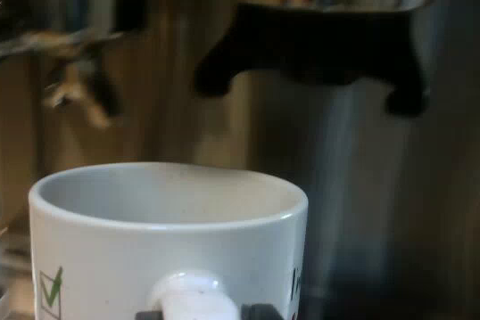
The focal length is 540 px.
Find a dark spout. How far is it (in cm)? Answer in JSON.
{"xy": [310, 53], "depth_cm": 20.4}
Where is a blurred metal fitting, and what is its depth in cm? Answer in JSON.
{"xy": [78, 79], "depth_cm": 22.2}
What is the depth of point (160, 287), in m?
0.123
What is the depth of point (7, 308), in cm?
28.0
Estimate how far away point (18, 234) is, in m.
0.338
